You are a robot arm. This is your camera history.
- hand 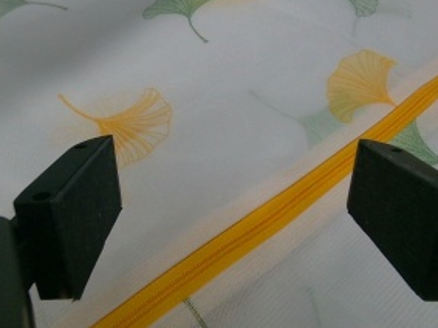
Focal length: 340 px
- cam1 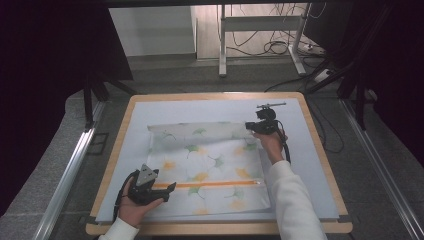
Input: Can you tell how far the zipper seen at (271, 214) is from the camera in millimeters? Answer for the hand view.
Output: 142
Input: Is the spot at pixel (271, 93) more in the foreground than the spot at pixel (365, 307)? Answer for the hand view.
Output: no
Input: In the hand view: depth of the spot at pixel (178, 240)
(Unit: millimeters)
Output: 135
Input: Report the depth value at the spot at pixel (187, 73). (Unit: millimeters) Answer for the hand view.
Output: 185
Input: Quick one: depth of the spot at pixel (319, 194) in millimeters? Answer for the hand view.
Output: 148
